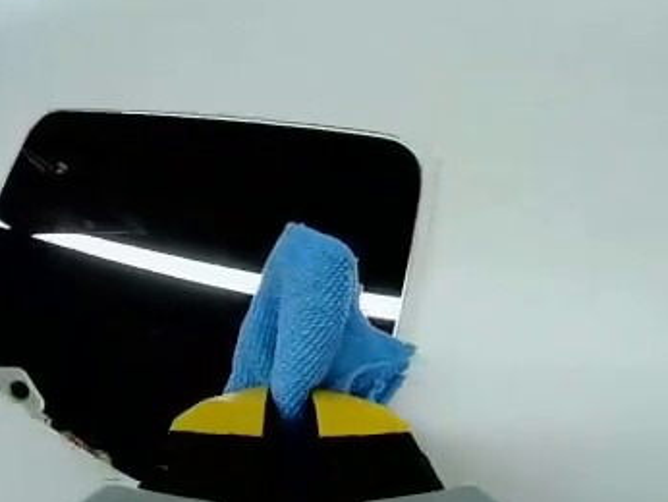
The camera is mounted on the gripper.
Depth of the cloth at (304, 319) from the viewer?
Answer:
0.111 m
What depth does the camera see the point at (535, 313) at?
Answer:
0.137 m
Check whether the point at (76, 215) lies at a greater depth than the point at (180, 78). Write 1 for yes and 0 for no.
Answer:
0
At what distance from the camera does the point at (570, 47) appear?
Answer:
0.174 m
Checking: how far is the point at (547, 248) from my camera right now?
Answer:
0.144 m
